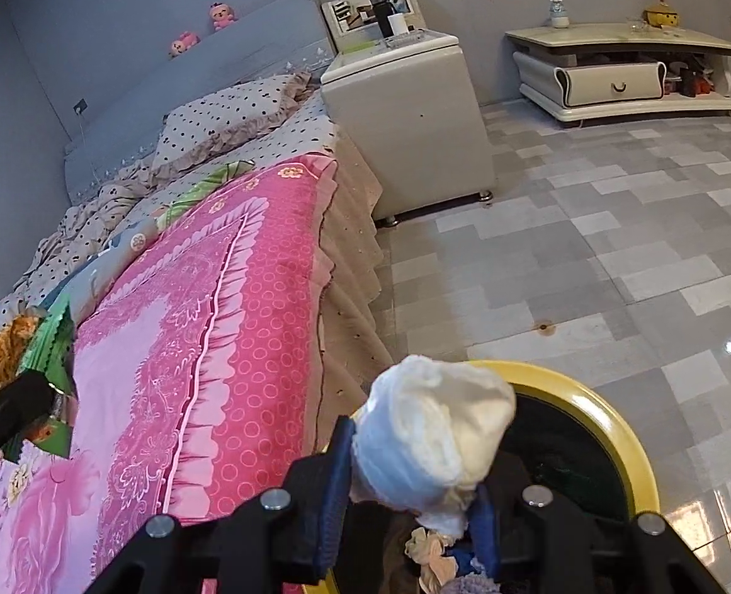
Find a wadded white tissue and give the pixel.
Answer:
(435, 430)

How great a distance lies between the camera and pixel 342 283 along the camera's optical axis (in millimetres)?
700

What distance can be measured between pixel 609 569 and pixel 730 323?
1.010m

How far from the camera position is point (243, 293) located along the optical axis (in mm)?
453

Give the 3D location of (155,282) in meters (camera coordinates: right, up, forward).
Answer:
(-0.396, 0.034, 0.653)

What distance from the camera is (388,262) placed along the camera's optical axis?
1.256 meters

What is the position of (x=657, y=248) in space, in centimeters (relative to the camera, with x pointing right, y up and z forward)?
(83.0, 16.1, 87.9)

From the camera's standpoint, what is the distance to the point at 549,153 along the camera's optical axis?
1440 millimetres

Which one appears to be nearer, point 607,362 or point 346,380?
point 346,380

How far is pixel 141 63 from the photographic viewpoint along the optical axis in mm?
1856

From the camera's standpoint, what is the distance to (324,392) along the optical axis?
1.516 ft

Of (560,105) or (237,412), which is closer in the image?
(237,412)

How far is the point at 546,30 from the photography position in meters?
1.574

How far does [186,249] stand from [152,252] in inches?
8.19

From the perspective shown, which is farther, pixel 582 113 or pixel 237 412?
pixel 582 113

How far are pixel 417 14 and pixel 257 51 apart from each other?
2.709 ft

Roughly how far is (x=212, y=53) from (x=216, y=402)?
212.8 centimetres

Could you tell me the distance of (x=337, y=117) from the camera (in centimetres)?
113.4
